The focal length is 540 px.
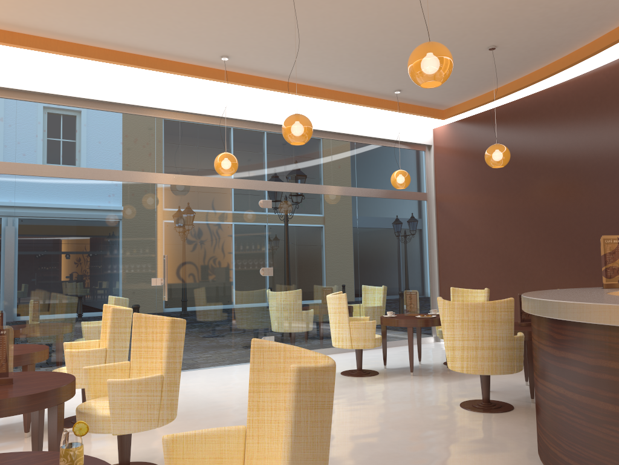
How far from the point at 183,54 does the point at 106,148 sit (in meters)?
1.54

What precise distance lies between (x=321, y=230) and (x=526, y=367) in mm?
3688

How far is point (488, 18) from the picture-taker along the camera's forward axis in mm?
5870

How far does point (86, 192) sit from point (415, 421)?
475cm

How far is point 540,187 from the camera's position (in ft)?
25.3

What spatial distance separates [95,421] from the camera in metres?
3.22

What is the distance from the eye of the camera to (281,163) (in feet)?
26.7

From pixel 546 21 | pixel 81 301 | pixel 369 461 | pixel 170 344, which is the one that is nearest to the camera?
pixel 170 344

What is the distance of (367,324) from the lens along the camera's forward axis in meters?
6.43

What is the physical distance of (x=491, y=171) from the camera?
851 centimetres

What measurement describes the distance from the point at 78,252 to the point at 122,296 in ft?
2.52

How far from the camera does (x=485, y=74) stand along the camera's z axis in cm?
755

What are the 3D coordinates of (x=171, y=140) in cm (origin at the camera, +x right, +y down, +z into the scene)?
(-187, -125, 729)

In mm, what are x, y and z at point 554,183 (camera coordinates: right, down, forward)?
(3415, -688, 7487)

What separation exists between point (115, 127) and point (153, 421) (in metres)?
4.69

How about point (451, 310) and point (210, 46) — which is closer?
point (451, 310)

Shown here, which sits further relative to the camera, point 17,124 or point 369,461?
point 17,124

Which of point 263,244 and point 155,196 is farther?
point 263,244

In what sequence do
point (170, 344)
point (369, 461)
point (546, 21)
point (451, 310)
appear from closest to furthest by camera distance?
point (170, 344) < point (369, 461) < point (451, 310) < point (546, 21)

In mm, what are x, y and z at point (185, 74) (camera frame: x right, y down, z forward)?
(-1604, -2033, 6922)

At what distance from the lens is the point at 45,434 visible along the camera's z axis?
14.5ft

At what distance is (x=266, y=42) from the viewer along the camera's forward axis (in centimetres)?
634

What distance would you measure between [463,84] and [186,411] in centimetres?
594
